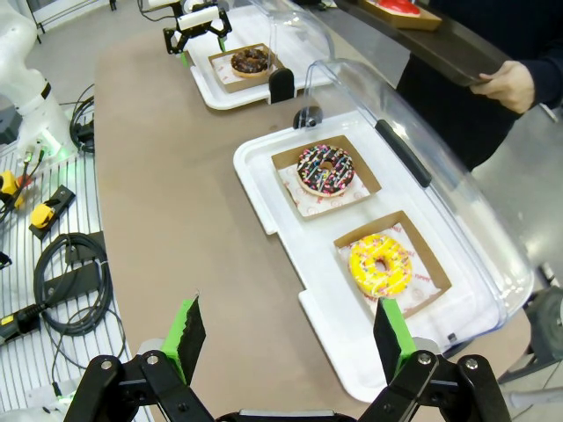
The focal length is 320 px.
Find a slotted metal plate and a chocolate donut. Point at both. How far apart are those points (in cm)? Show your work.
Slotted metal plate: at (26, 358), depth ~ 48.4 cm
Chocolate donut: at (325, 167), depth ~ 50.6 cm
Offset across the image ~ 73.9 cm
Depth offset = 50.6 - 48.4 = 2.2 cm
Distance = sqrt(offset across the image**2 + depth offset**2) = sqrt(73.9**2 + 2.2**2) = 73.9 cm
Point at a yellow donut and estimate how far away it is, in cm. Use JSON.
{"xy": [372, 250], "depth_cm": 43.3}
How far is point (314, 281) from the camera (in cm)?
43.9
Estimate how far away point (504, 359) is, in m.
0.39
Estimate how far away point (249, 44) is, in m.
0.74
